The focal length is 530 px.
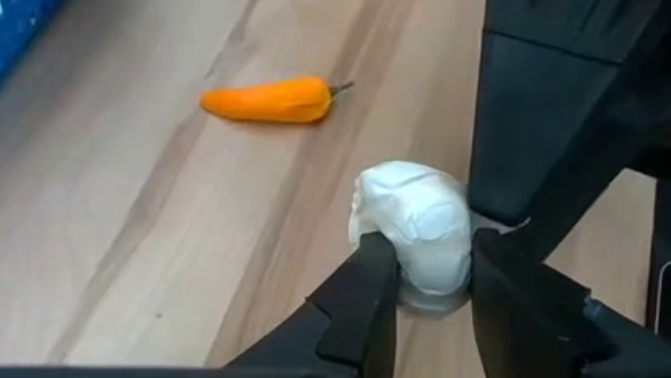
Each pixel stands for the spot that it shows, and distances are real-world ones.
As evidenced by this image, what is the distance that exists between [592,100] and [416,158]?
0.476 feet

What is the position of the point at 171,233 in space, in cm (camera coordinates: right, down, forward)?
(-6.0, 1.6, 20.3)

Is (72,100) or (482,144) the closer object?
(482,144)

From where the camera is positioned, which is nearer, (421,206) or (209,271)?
(421,206)

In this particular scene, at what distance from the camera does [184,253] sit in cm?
20.1

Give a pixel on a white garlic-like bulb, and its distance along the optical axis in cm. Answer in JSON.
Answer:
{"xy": [414, 225], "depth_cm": 10.2}

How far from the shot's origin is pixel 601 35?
0.096 metres

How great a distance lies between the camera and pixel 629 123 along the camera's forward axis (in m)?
0.130

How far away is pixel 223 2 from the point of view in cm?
24.1

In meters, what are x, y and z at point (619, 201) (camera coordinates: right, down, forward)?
(0.149, 0.006, 0.264)

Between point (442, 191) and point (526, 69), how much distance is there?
0.030 metres

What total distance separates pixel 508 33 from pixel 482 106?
1.6 centimetres

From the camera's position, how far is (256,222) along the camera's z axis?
0.696 feet

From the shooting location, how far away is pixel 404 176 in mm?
115

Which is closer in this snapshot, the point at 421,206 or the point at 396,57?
the point at 421,206

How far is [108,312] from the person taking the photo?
7.44 inches

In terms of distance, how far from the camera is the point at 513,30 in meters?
0.103

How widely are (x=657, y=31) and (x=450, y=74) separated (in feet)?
0.559
